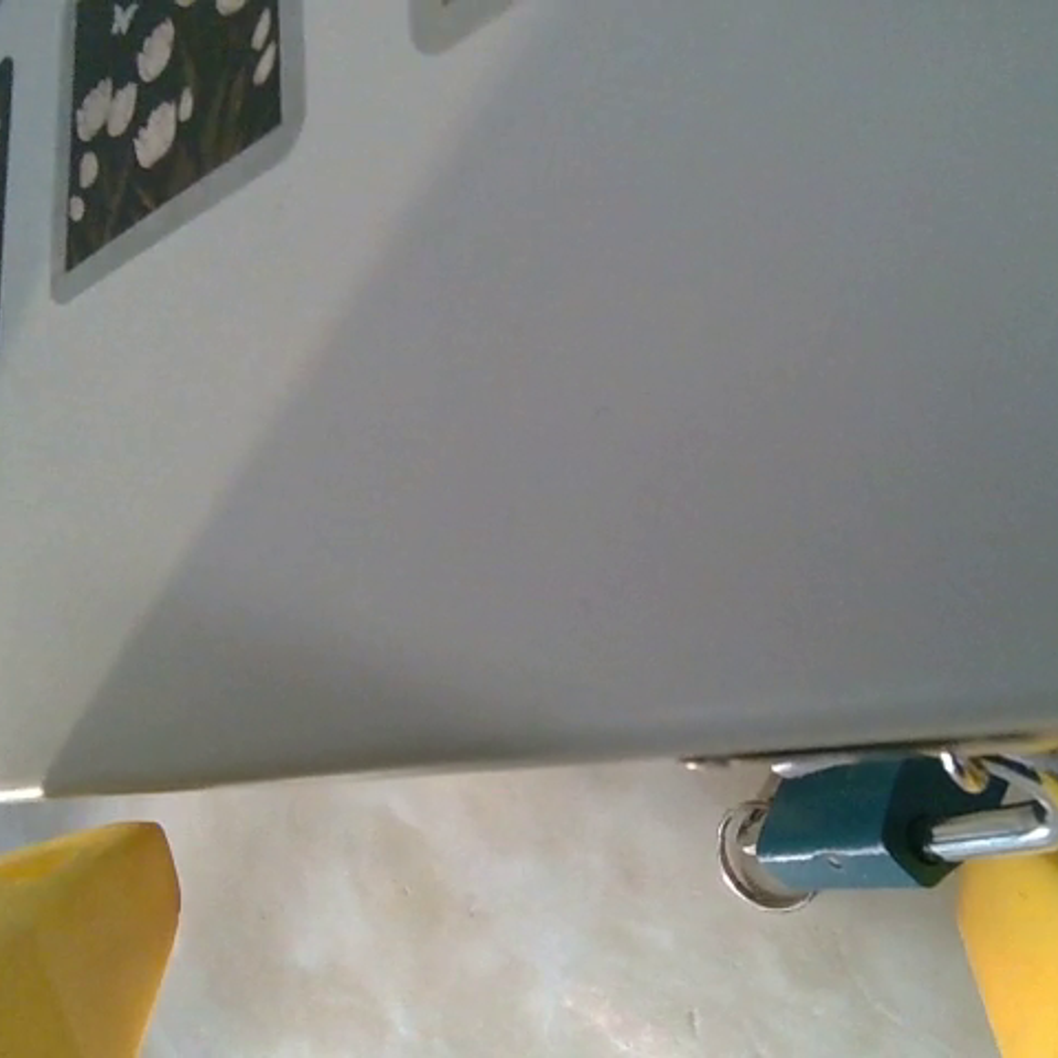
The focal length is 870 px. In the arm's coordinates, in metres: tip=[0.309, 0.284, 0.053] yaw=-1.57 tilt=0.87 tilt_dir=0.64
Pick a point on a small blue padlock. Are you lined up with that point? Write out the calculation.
Small blue padlock: pixel (849, 821)
Going straight down, the gripper lands at: (731, 826)
Error right in the image: about 0.034 m
Error up in the image: about 0.007 m
Image right, in the arm's axes = (cos(yaw), sin(yaw)) = (cos(-1.57), sin(-1.57)) = (0.001, -1.000)
Image up, in the arm's axes = (-sin(yaw), cos(yaw)) = (1.000, 0.001)
Move = error right * image right + error up * image up = 0.034 * (0.001, -1.000) + 0.007 * (1.000, 0.001) = (0.007, -0.034) m
Target = tip + move = (0.309, 0.284) + (0.007, -0.034) = (0.316, 0.250) m
Length of the move = sqrt(0.007^2 + (-0.034)^2) = 0.035 m
Lined up (within 0.02 m)? 0.035 >= 0.02, so no
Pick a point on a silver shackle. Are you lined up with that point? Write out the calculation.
Silver shackle: pixel (992, 834)
Going straight down, the gripper lands at: (731, 826)
Error right in the image: about 0.044 m
Error up in the image: about 0.006 m
Image right, in the arm's axes = (cos(yaw), sin(yaw)) = (cos(-1.57), sin(-1.57)) = (0.001, -1.000)
Image up, in the arm's axes = (-sin(yaw), cos(yaw)) = (1.000, 0.001)
Move = error right * image right + error up * image up = 0.044 * (0.001, -1.000) + 0.006 * (1.000, 0.001) = (0.006, -0.044) m
Target = tip + move = (0.309, 0.284) + (0.006, -0.044) = (0.315, 0.240) m
Length of the move = sqrt(0.006^2 + (-0.044)^2) = 0.044 m
Lined up (within 0.02 m)? 0.044 >= 0.02, so no
